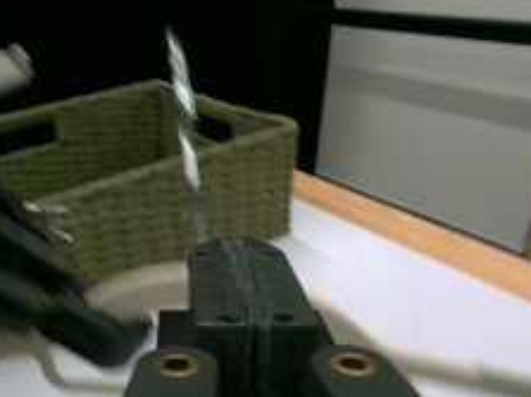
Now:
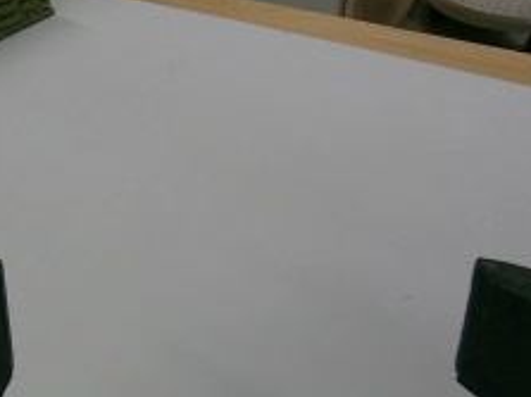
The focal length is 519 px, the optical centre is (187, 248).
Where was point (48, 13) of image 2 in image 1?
[285, 232]
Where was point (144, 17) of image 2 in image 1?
[378, 254]
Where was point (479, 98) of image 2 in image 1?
out of view
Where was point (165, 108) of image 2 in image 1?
[413, 380]
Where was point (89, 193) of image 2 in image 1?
out of view
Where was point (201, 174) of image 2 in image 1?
out of view
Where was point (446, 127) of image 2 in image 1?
out of view
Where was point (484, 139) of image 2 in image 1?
out of view
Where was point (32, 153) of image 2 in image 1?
out of view
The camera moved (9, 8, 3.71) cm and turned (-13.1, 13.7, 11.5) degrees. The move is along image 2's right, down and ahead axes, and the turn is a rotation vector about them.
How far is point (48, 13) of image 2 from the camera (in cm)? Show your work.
Match in image 1: (285, 232)
Lens distortion: small
With the camera's turn undone = (285, 232) rotated by (13.1, -13.7, -11.5) degrees = (144, 104)
Shift in x = 144 - 48 = 96 px
Pixels from centre = 144 - 187 = -43 px
Depth = (focal length * move right - pixels from centre * move ahead) / shift = (519 * 9 - (-43) * 3.71) / 96 = (4671 - (-159.53)) / 96 = 4830.53 / 96 = 50.3 cm
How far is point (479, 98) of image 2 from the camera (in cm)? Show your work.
Match in image 1: out of view, so can't triangulate
Estimated depth ~ 34.1 cm
